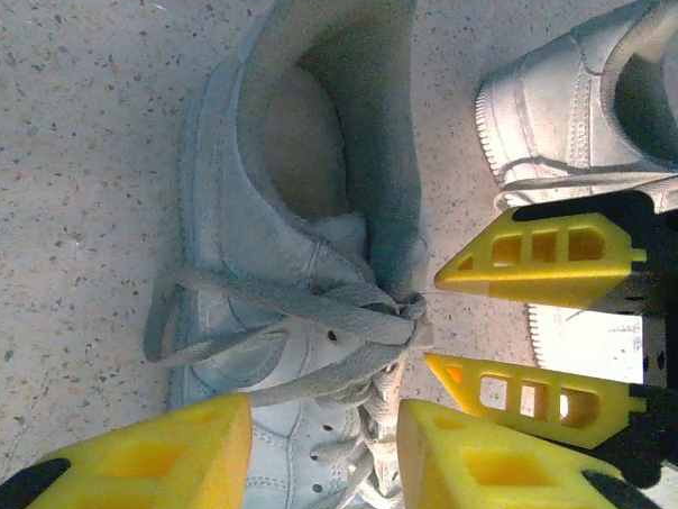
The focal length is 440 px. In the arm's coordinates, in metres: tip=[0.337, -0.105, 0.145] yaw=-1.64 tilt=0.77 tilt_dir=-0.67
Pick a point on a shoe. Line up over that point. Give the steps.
Shoe: pixel (294, 308)
Where the gripper would land: (226, 378)
Error right in the picture ≈ 0.009 m
Error up in the picture ≈ 0.025 m
Picture right, in the arm's axes = (cos(yaw), sin(yaw)) = (cos(-1.64), sin(-1.64)) = (-0.069, -0.998)
Picture up, in the arm's axes = (-sin(yaw), cos(yaw)) = (0.998, -0.069)
Move = error right × picture right + error up × picture up = 0.009 × (-0.069, -0.998) + 0.025 × (0.998, -0.069) = (0.024, -0.011) m
New position = tip + move = (0.337, -0.105) + (0.024, -0.011) = (0.361, -0.116) m
Length of the move = √(0.024² + (-0.011)²) = 0.026 m
Lined up before moving (within 0.02 m)? 0.026 ≥ 0.02, so no
